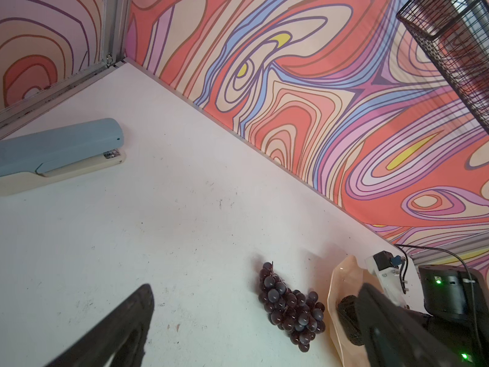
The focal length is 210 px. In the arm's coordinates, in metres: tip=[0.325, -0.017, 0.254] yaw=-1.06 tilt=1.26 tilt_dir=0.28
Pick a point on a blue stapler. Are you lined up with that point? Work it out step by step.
Blue stapler: pixel (16, 164)
Spot straight below the gripper: (136, 341)
Error right in the image: about -0.180 m
Error up in the image: about 0.134 m
Image right, in the arm's axes = (cos(yaw), sin(yaw)) = (cos(-1.06), sin(-1.06)) = (0.489, -0.872)
Image up, in the arm's axes = (-sin(yaw), cos(yaw)) = (0.872, 0.489)
Move = error right * image right + error up * image up = -0.180 * (0.489, -0.872) + 0.134 * (0.872, 0.489) = (0.029, 0.222) m
New position = tip + move = (0.325, -0.017) + (0.029, 0.222) = (0.354, 0.205) m
Length of the move = sqrt(0.029^2 + 0.222^2) = 0.224 m
Lined up (within 0.02 m)? 0.224 >= 0.02, so no
